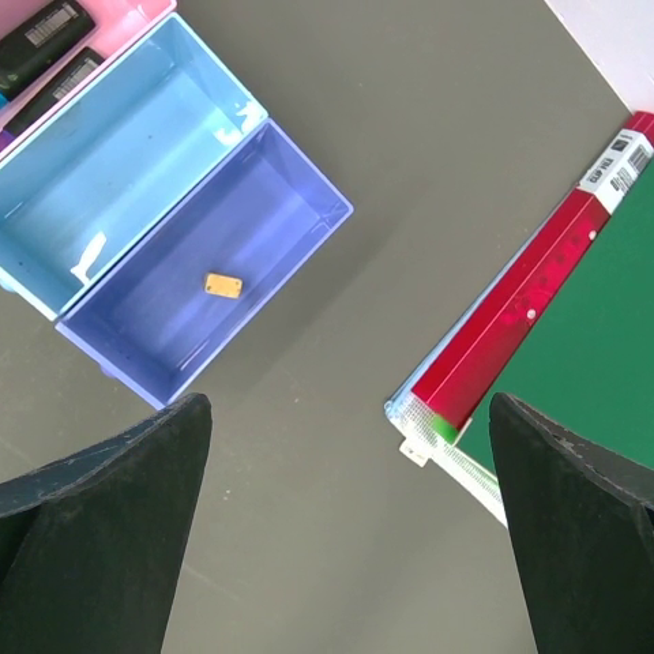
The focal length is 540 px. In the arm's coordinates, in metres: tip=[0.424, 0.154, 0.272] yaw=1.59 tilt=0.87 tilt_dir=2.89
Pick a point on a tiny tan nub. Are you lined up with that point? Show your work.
Tiny tan nub: pixel (218, 285)
Spot straight below the gripper: (247, 345)
Offset right in the picture: about -0.022 m
Offset up in the picture: about 0.041 m
Picture right, in the arm's axes = (cos(yaw), sin(yaw)) = (cos(1.59), sin(1.59)) = (-0.019, 1.000)
Picture up, in the arm's axes = (-sin(yaw), cos(yaw)) = (-1.000, -0.019)
Move = offset right * picture right + offset up * picture up = -0.022 * (-0.019, 1.000) + 0.041 * (-1.000, -0.019) = (-0.041, -0.023) m
Target = tip + move = (0.424, 0.154) + (-0.041, -0.023) = (0.383, 0.131) m
Distance to move = sqrt((-0.041)^2 + (-0.023)^2) = 0.047 m
Lined up (within 0.02 m)? 0.047 >= 0.02, so no
